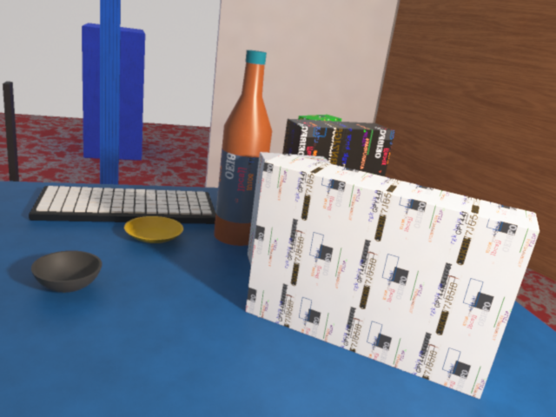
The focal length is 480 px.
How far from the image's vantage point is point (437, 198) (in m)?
0.493

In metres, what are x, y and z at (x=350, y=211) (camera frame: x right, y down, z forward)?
(0.077, 0.003, 0.511)

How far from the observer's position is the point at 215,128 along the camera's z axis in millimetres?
2231

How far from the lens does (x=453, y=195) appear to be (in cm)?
50.9

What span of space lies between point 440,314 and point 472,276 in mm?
54

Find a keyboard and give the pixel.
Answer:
[121, 205]

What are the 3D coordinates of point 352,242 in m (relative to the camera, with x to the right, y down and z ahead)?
(0.081, 0.037, 0.520)

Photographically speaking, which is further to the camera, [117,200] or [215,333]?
[117,200]

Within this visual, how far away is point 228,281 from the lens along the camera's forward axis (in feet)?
2.200

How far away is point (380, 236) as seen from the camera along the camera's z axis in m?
0.505

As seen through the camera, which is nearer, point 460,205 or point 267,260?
point 460,205

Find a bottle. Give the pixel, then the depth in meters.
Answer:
[242,155], 0.727 meters

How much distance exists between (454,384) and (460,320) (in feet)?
0.256

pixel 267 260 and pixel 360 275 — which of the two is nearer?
pixel 360 275

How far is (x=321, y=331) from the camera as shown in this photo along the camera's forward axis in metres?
0.568

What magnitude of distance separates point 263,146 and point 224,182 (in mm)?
84

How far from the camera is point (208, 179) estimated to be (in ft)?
7.597

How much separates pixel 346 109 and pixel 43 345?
206.4 centimetres

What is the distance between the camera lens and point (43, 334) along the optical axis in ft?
1.698

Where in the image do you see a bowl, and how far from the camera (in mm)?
[154, 229], 787 mm
